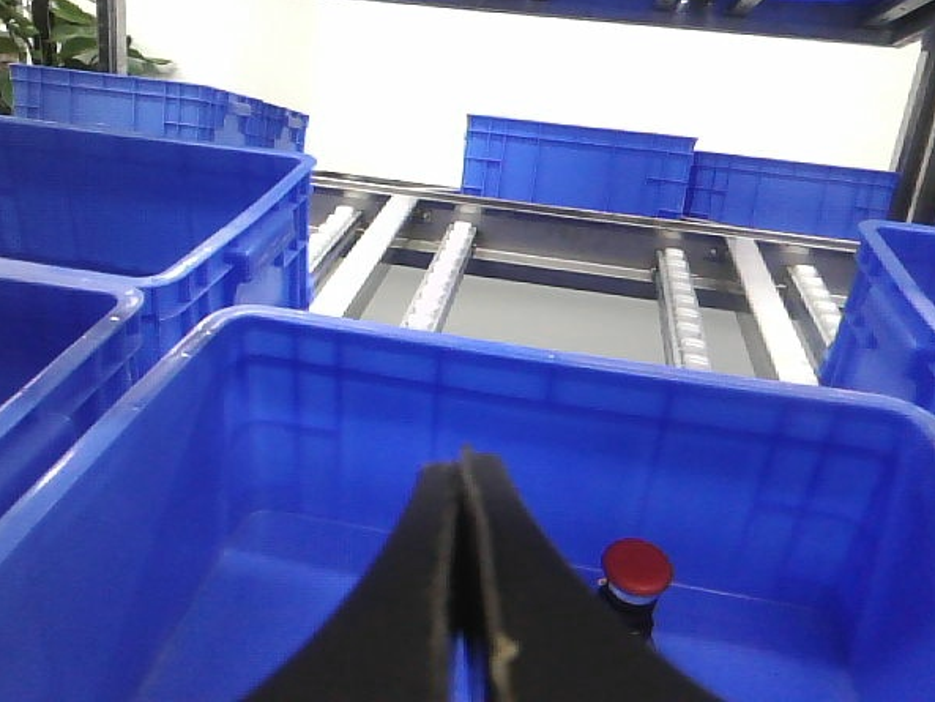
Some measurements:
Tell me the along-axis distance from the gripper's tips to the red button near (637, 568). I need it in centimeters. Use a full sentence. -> The approach-axis offset between the TCP and the red button near (637, 568) is 25.9 centimeters.
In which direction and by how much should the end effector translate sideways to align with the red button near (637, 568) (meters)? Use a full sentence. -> The side-to-side move that centers the gripper on the red button near (637, 568) is 0.102 meters right.
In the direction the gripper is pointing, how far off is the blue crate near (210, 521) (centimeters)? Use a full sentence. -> Counting only the direction the gripper points, the blue crate near (210, 521) is ahead of the jaw tips by 31.9 centimeters.
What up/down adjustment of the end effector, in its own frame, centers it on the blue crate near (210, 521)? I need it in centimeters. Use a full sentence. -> In the gripper's own frame, the vertical correction needed to align with the blue crate near (210, 521) is 23.2 centimeters down.
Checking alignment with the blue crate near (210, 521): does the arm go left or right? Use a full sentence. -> In this image, the blue crate near (210, 521) sits on the gripper's left.
